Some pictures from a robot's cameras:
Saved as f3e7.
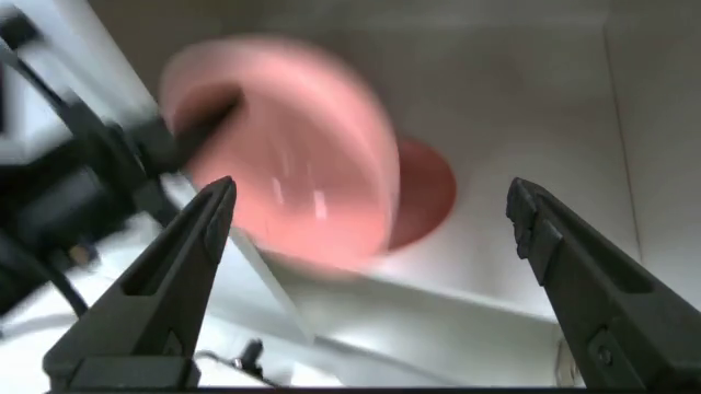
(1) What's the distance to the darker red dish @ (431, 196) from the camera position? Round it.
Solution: 0.38 meters
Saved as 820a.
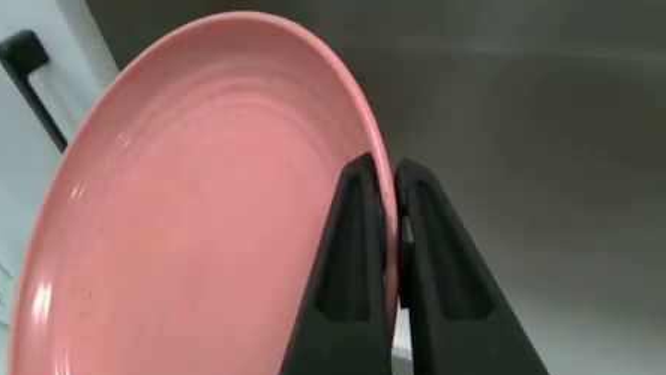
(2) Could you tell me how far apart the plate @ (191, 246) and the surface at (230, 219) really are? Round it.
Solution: 0.02 meters
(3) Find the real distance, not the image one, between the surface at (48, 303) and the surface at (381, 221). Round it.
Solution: 0.14 meters
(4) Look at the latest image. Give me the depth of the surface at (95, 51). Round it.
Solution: 0.28 meters
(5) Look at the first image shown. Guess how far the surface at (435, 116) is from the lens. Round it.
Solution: 0.45 meters
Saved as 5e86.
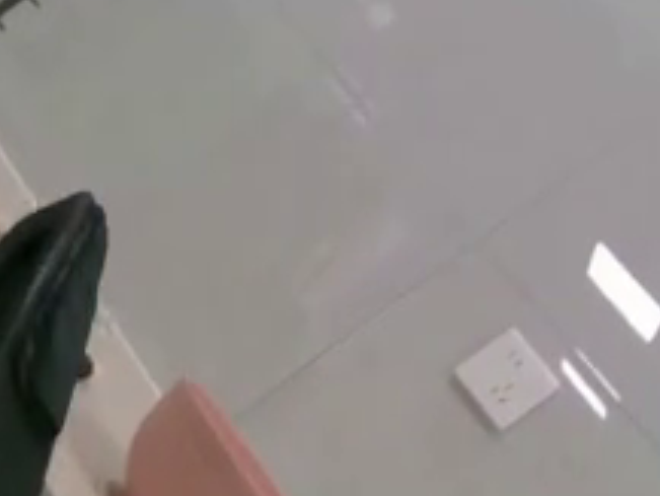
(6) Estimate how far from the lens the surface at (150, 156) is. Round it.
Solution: 1.24 meters
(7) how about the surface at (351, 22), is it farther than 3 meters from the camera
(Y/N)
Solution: N
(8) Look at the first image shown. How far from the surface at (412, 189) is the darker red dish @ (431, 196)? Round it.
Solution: 0.02 meters
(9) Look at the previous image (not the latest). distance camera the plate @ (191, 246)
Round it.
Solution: 0.17 meters
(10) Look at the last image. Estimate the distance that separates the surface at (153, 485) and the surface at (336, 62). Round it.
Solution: 0.79 meters
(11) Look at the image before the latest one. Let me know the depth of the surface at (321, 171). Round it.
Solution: 0.14 meters
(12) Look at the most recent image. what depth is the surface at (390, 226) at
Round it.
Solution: 1.16 meters
